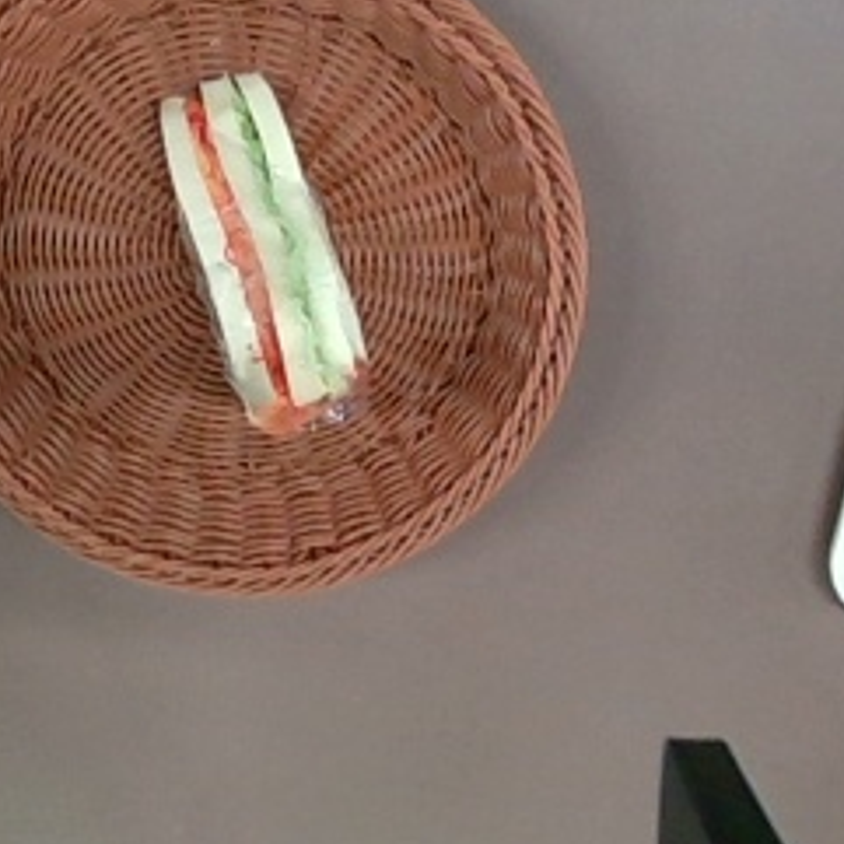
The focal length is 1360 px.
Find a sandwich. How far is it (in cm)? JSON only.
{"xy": [281, 306], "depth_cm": 51.2}
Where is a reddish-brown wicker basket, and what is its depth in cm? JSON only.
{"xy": [57, 341], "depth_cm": 61.9}
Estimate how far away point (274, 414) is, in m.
0.503
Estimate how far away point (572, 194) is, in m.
0.547
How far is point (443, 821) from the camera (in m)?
0.703
